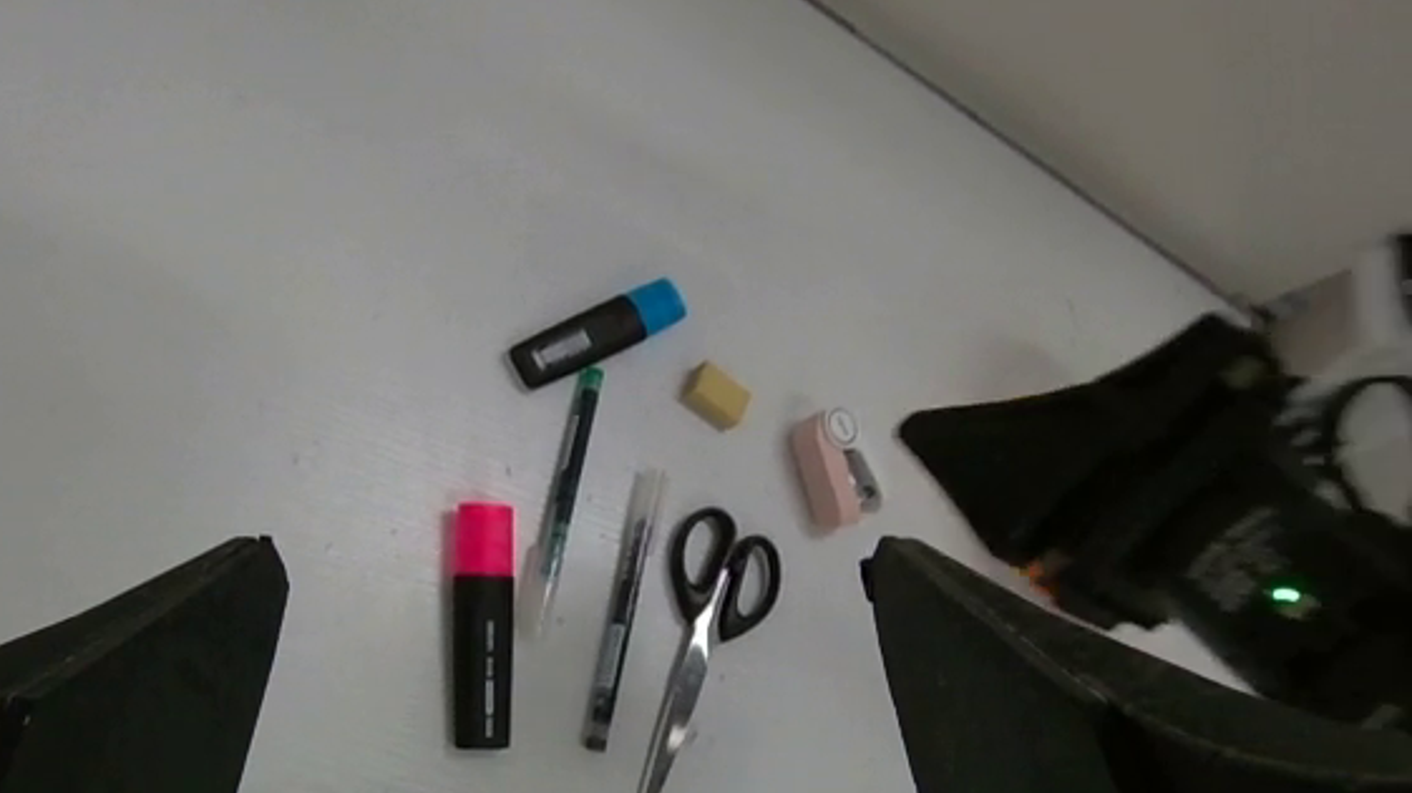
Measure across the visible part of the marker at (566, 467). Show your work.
Real span ≈ 13.4 cm
Edges: (530, 632), (589, 369)
Span in pixels = √((589 − 530)² + (632 − 369)²) = 270 px
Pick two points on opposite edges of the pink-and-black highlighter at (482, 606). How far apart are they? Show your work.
Real span ≈ 10.2 cm
Edges: (478, 749), (485, 505)
Span in pixels = √((485 − 478)² + (749 − 505)²) = 244 px
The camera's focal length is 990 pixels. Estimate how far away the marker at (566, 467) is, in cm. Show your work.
Distance from the camera = focal length × real span / span in pixels = 990 × 13.4 / 270 = 49.1 cm
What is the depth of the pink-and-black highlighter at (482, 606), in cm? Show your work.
Distance from the camera = focal length × real span / span in pixels = 990 × 10.2 / 244 = 41.4 cm
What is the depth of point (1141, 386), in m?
0.302
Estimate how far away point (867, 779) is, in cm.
51.7
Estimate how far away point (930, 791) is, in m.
0.125
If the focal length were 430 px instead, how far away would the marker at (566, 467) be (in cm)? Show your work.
Distance from the camera = focal length × real span / span in pixels = 430 × 13.4 / 270 = 21.3 cm
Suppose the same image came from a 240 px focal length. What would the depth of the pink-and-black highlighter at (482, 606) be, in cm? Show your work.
Distance from the camera = focal length × real span / span in pixels = 240 × 10.2 / 244 = 10.0 cm
